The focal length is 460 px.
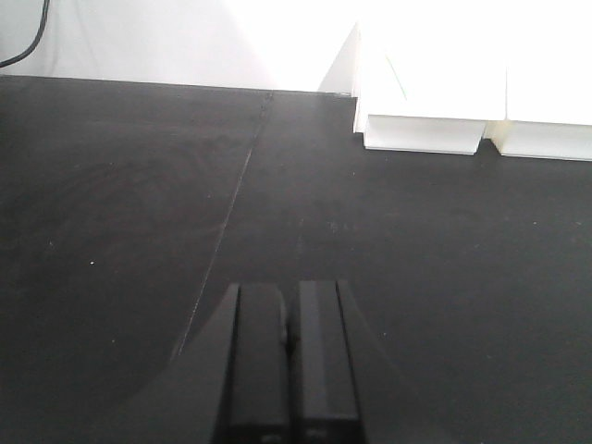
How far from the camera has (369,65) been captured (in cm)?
52.2

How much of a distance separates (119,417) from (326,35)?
0.684m

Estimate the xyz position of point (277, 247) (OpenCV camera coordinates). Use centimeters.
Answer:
(-0.8, 4.0, 38.7)

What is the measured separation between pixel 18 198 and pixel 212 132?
23.3 cm

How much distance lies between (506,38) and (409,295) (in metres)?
0.437

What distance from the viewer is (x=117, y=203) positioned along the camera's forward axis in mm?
437

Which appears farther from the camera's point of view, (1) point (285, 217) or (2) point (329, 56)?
(2) point (329, 56)

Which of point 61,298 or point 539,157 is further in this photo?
point 539,157

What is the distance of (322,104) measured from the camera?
0.672 m

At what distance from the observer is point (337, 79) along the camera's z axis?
28.09 inches

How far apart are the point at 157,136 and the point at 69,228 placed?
7.96 inches

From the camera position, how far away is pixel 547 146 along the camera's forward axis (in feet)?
1.696

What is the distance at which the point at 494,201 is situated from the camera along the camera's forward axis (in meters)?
0.458

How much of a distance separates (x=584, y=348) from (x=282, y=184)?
11.35 inches

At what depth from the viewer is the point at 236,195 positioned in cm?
45.6

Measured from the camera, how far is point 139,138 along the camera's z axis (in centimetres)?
56.5

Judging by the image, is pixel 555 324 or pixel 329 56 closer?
pixel 555 324

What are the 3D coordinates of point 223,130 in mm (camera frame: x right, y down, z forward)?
(-81, -90, 589)

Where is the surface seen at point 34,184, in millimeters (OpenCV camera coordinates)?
(-254, -16, 464)

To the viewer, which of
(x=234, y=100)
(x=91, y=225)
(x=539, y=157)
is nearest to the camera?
(x=91, y=225)

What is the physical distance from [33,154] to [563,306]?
539 mm

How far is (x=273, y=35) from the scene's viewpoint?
69.3 centimetres

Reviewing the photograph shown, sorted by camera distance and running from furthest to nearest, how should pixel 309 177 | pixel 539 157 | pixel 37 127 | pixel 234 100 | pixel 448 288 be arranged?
pixel 234 100, pixel 37 127, pixel 539 157, pixel 309 177, pixel 448 288
